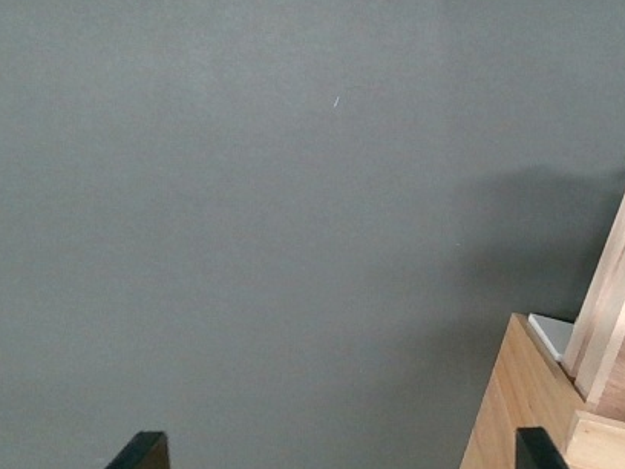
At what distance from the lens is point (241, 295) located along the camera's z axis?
57.9cm

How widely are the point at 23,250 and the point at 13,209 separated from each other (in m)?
0.040

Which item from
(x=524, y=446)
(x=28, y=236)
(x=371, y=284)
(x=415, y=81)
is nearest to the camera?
(x=524, y=446)

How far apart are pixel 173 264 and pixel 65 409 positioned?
0.197 meters

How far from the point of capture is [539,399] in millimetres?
410

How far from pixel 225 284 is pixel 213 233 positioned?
0.050 meters

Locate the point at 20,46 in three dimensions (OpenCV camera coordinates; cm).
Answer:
(-25.7, -16.7, 56.1)

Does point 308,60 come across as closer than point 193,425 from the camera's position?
Yes

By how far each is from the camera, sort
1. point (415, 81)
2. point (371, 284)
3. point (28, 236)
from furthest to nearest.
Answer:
point (28, 236) → point (371, 284) → point (415, 81)

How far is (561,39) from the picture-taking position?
49.2 centimetres

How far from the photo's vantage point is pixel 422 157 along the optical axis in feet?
1.737

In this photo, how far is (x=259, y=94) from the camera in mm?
539

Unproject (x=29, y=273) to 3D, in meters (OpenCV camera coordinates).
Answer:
(-0.270, 0.038, 0.604)

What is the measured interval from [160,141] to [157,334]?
0.187 m

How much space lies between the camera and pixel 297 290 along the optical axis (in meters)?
0.570

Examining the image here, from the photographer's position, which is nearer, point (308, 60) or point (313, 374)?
point (308, 60)

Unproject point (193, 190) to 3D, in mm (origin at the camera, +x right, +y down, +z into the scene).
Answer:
(-107, -40, 565)

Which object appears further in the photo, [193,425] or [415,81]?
[193,425]

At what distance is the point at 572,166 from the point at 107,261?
442 mm

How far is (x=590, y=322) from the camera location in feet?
1.303

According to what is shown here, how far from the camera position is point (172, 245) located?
57.9cm

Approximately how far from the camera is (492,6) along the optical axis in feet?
1.627

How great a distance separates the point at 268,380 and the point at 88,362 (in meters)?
0.181
